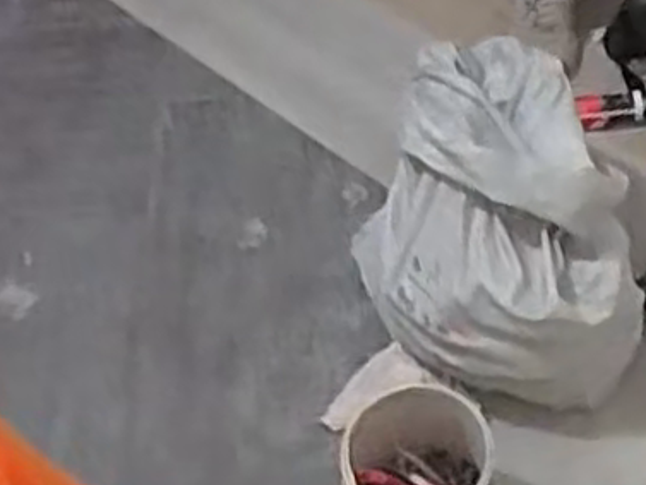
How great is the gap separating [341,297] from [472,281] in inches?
11.17

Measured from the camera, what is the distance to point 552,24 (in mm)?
1842

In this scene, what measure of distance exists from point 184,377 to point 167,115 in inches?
15.54

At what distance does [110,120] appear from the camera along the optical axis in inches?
71.31

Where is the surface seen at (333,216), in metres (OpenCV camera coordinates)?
(0.016, -0.038, 1.709)

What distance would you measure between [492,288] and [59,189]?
0.719 metres

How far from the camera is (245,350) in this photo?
66.86 inches

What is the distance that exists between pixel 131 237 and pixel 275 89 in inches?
18.12

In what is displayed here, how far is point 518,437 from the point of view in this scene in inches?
60.95

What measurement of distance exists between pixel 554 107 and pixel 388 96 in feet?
1.638

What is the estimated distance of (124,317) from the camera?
1.766 metres

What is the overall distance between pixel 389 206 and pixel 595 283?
33.4 centimetres

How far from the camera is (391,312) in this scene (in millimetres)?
1560

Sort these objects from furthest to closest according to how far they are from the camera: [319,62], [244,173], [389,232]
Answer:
[319,62]
[244,173]
[389,232]

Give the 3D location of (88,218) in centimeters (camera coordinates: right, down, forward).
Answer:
(-35.0, -3.6, 177.7)

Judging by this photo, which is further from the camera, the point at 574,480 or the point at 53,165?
the point at 53,165

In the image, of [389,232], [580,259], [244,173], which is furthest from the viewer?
[244,173]

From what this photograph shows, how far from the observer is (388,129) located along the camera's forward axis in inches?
81.32

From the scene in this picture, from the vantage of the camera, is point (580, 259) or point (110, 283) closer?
point (580, 259)

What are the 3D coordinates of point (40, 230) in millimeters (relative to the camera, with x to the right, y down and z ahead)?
(-424, -18, 1790)

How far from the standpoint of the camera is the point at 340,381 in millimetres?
1632

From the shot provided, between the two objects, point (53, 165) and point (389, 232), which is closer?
point (389, 232)

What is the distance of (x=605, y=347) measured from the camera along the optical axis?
1.438 m
